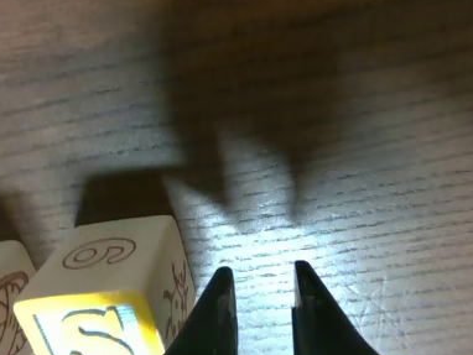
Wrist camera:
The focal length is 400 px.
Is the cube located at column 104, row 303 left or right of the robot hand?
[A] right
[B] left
B
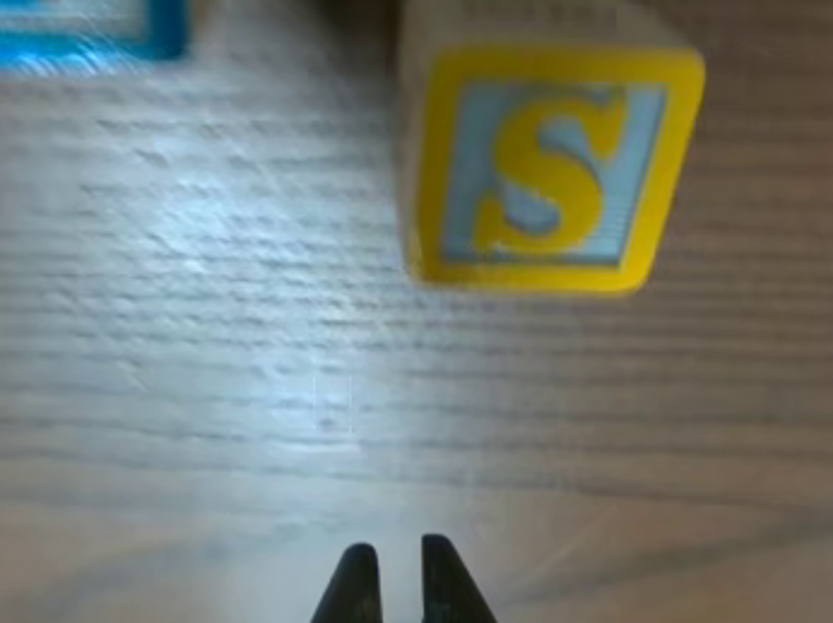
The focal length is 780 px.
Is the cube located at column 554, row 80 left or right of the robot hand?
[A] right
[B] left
A
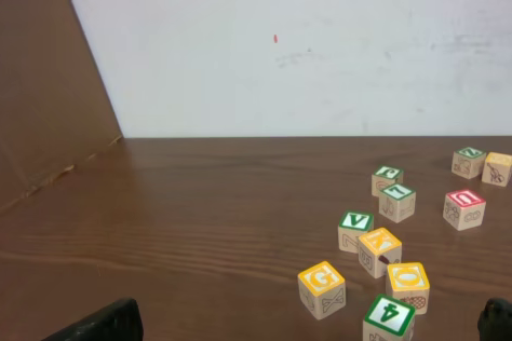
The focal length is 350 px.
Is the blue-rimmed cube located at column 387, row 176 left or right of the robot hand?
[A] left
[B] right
B
